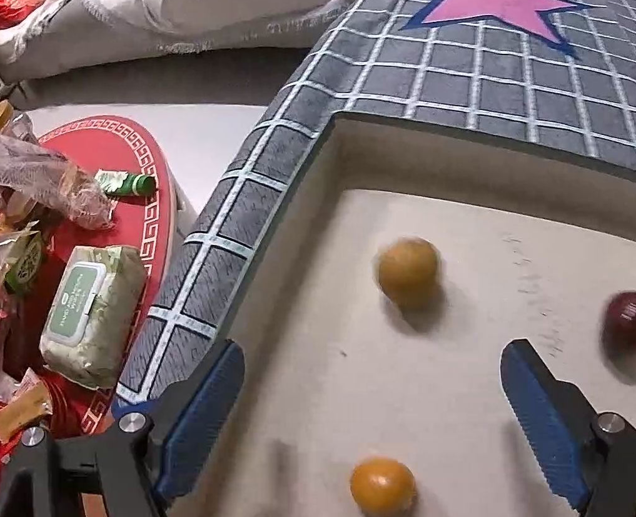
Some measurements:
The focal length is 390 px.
**Question:** depth of pixel (105, 234)
**Answer:** about 490 mm

**Question:** depth of pixel (544, 418)
**Answer:** about 74 mm

**Question:** depth of pixel (438, 202)
**Answer:** about 183 mm

